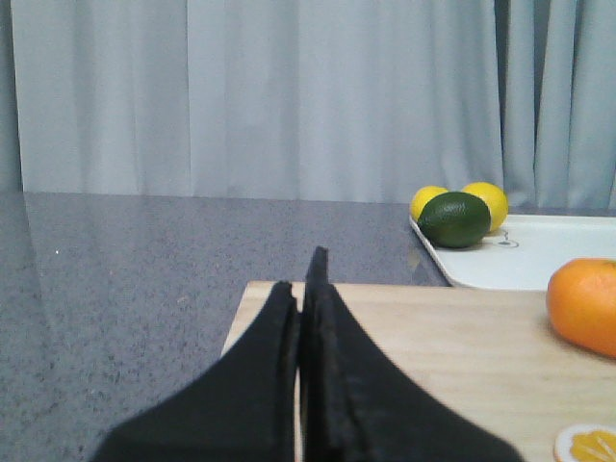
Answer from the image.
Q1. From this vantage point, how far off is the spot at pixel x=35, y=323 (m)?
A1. 0.376 m

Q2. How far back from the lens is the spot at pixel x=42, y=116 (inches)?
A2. 30.4 in

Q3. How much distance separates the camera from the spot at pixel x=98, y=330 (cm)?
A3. 36.7 cm

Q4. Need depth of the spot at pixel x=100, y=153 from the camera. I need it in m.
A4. 0.787 m

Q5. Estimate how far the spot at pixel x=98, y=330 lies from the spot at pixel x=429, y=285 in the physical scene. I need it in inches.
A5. 11.7 in

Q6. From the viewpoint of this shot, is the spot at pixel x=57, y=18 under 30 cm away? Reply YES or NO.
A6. NO

